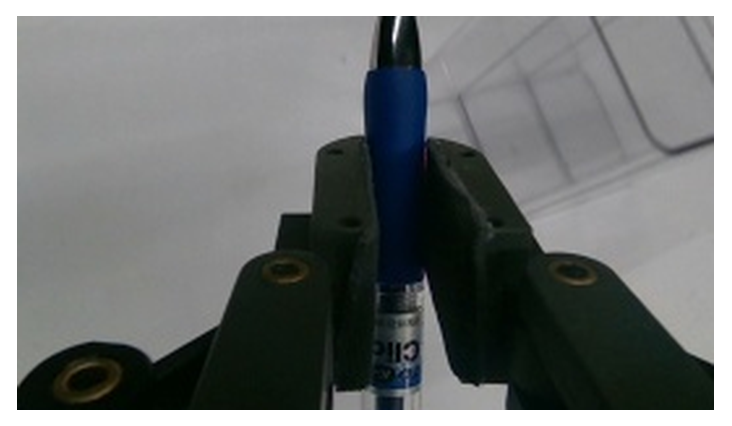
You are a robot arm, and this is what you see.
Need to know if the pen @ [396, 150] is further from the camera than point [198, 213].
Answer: Nope.
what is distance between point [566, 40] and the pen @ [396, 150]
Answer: About 20.9 cm.
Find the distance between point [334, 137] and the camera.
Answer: About 20.2 cm.
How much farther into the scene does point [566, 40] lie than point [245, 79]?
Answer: About 7.1 cm.
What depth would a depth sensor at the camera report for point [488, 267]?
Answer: About 7.5 cm.
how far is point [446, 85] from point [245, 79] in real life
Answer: About 8.3 cm.
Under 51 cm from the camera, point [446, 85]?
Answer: Yep.
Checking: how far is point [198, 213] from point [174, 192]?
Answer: About 1.0 cm.
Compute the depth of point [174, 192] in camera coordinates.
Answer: About 17.4 cm.
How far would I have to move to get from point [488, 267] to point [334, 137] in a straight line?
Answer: About 13.5 cm.
